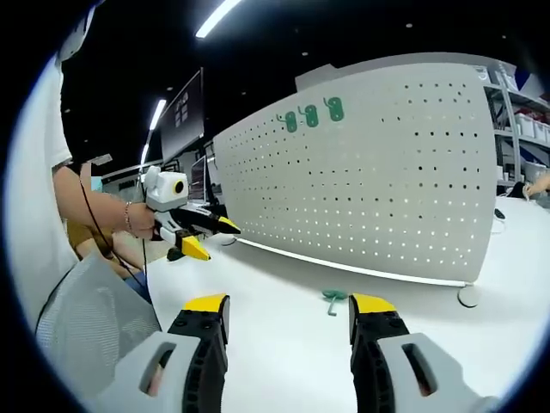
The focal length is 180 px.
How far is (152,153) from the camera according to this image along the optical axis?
4312 millimetres

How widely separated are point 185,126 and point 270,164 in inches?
25.22

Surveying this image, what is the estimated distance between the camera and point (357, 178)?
289mm

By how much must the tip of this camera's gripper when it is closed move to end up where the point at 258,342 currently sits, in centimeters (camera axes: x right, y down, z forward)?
(-5.0, 13.6, 8.5)

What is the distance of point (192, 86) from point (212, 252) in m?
0.763

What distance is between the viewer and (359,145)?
26.9 centimetres

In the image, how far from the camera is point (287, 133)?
35.7cm

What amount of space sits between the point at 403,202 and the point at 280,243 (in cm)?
32.0

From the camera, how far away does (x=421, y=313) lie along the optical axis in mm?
185

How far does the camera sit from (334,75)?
7.124ft

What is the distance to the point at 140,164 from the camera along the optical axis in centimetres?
438.0

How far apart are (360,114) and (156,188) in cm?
36.8

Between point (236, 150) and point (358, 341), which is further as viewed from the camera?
point (236, 150)

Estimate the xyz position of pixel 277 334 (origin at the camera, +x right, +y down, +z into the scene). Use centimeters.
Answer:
(-1.1, 18.3, 22.7)

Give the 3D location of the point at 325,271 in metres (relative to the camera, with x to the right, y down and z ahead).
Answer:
(0.087, 0.129, 0.369)

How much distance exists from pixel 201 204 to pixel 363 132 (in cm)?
86.4

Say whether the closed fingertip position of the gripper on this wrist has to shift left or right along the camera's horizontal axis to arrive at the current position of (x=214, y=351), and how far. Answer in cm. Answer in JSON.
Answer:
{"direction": "left", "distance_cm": 4.0}

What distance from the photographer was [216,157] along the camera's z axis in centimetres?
57.5

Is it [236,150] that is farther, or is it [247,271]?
[236,150]

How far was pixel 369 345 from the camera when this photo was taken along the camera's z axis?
5.3cm

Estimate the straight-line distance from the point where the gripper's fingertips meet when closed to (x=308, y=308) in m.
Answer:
0.182

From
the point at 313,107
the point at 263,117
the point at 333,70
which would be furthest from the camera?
the point at 333,70

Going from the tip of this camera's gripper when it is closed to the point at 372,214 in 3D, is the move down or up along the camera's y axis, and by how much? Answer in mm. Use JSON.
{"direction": "up", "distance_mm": 50}

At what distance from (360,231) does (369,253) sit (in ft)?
0.159

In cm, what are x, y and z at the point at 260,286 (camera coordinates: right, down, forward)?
(-5.0, 15.6, 35.5)

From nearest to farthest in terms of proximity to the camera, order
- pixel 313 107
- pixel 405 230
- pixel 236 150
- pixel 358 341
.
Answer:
1. pixel 358 341
2. pixel 405 230
3. pixel 313 107
4. pixel 236 150

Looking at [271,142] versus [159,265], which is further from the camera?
[159,265]
